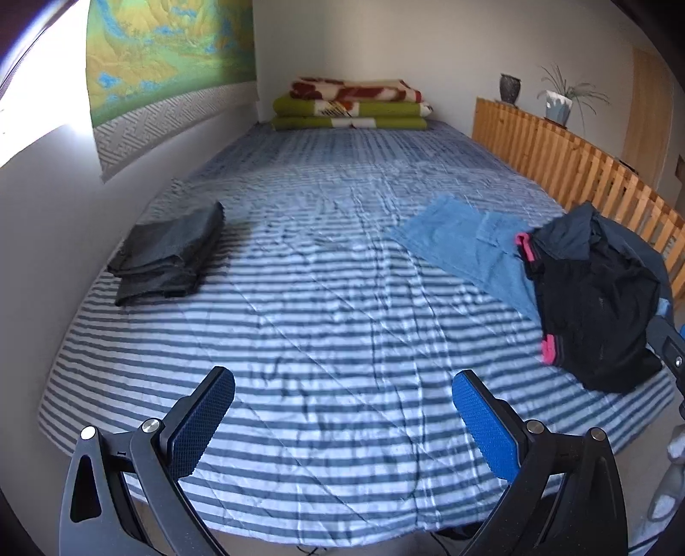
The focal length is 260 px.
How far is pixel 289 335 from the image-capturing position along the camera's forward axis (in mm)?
365

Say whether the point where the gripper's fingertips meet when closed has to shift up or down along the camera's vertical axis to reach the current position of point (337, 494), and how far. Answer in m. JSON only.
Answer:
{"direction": "down", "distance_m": 0.184}

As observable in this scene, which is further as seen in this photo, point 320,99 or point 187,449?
point 320,99

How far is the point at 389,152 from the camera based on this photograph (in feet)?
2.973

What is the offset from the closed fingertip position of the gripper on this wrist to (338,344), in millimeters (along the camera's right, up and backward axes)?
(-6, -36, -223)

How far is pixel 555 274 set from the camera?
1.097 feet

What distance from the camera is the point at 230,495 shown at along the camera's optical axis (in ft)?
0.711

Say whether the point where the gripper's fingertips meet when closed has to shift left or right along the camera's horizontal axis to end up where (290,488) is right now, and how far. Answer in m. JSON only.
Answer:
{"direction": "left", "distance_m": 0.058}

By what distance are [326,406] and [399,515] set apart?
0.161 meters

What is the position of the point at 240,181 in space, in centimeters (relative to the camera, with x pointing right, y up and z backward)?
(-33.4, 36.4, -75.8)

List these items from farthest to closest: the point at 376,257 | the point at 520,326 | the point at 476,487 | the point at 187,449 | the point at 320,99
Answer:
the point at 320,99
the point at 376,257
the point at 520,326
the point at 476,487
the point at 187,449

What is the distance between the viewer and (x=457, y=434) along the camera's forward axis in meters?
0.260

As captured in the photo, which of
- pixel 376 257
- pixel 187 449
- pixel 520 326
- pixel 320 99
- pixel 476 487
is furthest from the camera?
pixel 320 99

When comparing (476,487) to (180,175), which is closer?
(476,487)

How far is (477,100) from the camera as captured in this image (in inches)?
43.15

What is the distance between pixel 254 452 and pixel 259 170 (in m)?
0.848

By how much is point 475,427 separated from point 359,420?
222mm

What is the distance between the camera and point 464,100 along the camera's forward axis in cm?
143.1

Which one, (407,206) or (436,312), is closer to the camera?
(436,312)

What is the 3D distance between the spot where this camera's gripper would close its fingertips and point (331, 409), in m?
0.196

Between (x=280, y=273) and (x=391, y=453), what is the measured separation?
0.329 m

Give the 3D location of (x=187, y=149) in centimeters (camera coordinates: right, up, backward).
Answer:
(-64.5, 59.5, -83.3)

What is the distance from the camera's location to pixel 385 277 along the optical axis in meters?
0.426

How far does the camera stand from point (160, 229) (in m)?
0.449

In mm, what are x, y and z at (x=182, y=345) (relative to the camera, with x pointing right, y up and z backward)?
(-254, -83, -355)

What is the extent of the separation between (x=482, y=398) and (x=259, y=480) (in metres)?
0.273

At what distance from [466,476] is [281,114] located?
1.700 meters
